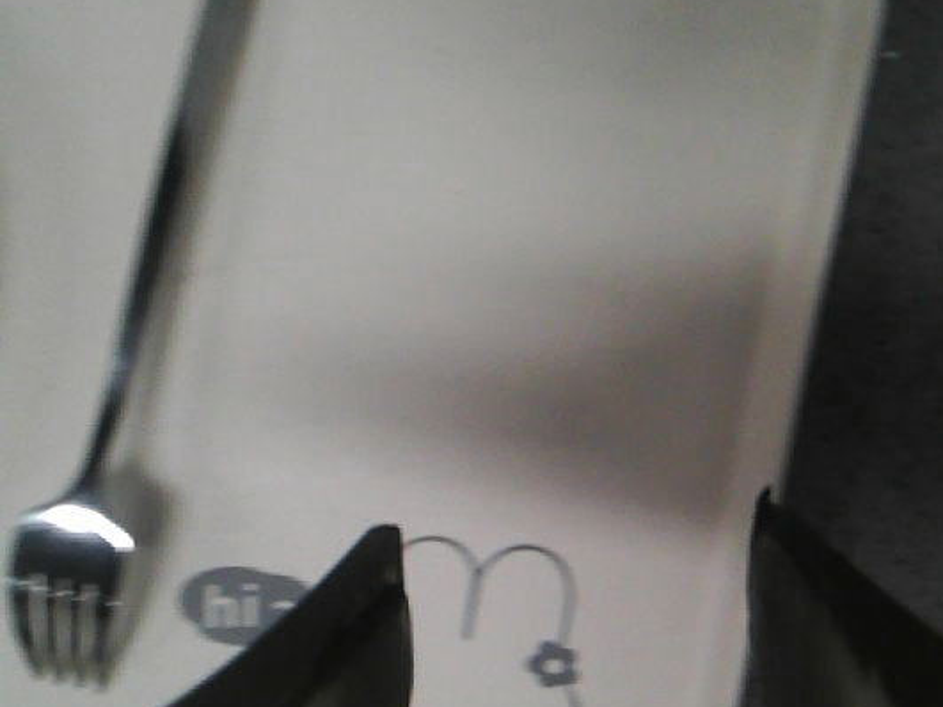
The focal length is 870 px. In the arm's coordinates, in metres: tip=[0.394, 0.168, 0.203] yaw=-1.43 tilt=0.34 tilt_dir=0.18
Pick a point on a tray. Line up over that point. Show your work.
Tray: pixel (535, 203)
Where the gripper would land: (587, 472)
Error right in the picture ≈ -0.010 m
Error up in the picture ≈ 0.062 m
Picture right, in the arm's axes = (cos(yaw), sin(yaw)) = (cos(-1.43), sin(-1.43)) = (0.140, -0.990)
Picture up, in the arm's axes = (-sin(yaw), cos(yaw)) = (0.990, 0.140)
Move = error right × picture right + error up × picture up = -0.010 × (0.140, -0.990) + 0.062 × (0.990, 0.140) = (0.060, 0.019) m
Target = tip + move = (0.394, 0.168) + (0.060, 0.019) = (0.454, 0.187) m
Length of the move = √(0.060² + 0.019²) = 0.063 m
Lined up before the move (within 0.02 m)? 0.063 ≥ 0.02, so no
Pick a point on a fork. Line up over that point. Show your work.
Fork: pixel (107, 436)
Where the gripper would land: (587, 472)
Error right in the picture ≈ -0.107 m
Error up in the picture ≈ 0.012 m
Picture right, in the arm's axes = (cos(yaw), sin(yaw)) = (cos(-1.43), sin(-1.43)) = (0.140, -0.990)
Picture up, in the arm's axes = (-sin(yaw), cos(yaw)) = (0.990, 0.140)
Move = error right × picture right + error up × picture up = -0.107 × (0.140, -0.990) + 0.012 × (0.990, 0.140) = (-0.003, 0.108) m
Target = tip + move = (0.394, 0.168) + (-0.003, 0.108) = (0.391, 0.276) m
Length of the move = √((-0.003)² + 0.108²) = 0.108 m
Lined up before the move (within 0.02 m)? 0.108 ≥ 0.02, so no
